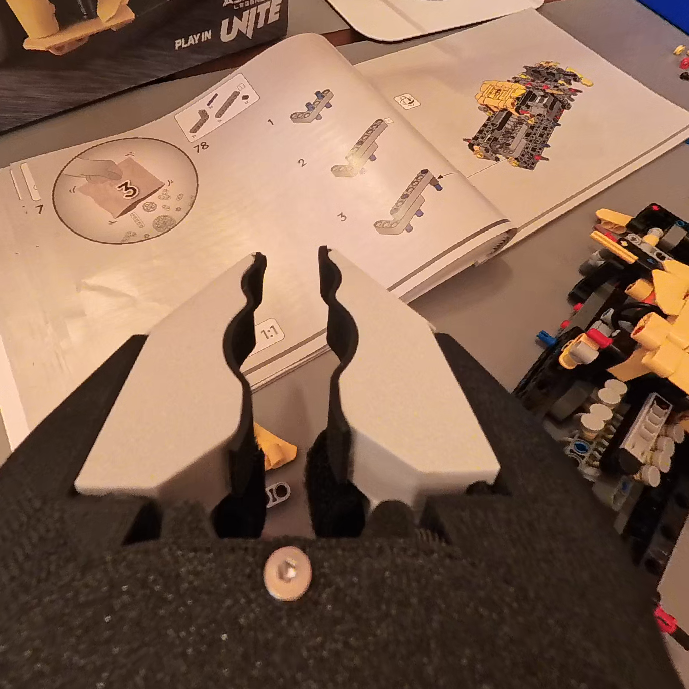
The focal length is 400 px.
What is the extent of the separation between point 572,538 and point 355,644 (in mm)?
35

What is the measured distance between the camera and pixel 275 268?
8.65 inches

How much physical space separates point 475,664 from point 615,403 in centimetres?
17.0

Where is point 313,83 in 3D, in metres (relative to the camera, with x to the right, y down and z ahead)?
(-0.020, -0.168, 0.236)

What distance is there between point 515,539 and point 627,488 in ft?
0.499

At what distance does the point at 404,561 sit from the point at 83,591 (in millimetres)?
39

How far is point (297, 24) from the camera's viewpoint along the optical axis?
31.5 centimetres

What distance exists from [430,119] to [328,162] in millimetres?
117

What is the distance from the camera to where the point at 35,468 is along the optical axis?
0.063 metres

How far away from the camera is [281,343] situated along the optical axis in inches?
8.16

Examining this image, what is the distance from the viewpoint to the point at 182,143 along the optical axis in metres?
0.238

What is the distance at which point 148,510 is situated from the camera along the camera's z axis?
62 mm

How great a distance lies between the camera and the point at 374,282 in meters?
0.114

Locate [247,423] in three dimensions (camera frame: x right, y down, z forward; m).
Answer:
(-0.018, 0.014, 0.075)

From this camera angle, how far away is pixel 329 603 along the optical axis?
0.052 m

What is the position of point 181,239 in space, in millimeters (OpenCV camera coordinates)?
(-95, -62, 217)

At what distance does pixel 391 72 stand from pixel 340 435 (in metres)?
0.331

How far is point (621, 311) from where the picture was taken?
8.46 inches
